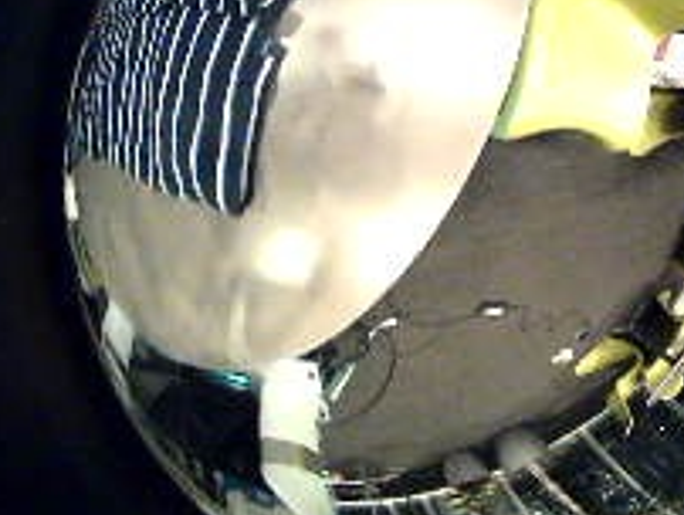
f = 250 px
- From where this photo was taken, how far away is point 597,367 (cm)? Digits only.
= 153.5
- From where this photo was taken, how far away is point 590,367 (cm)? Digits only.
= 157.9
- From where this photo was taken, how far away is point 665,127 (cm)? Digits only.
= 42.0
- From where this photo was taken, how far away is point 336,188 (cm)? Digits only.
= 23.7
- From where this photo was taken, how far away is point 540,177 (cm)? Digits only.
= 84.7
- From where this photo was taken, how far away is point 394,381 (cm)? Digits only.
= 162.8
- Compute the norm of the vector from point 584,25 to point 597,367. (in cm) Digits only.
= 267.5
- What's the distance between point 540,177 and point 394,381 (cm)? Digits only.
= 146.0
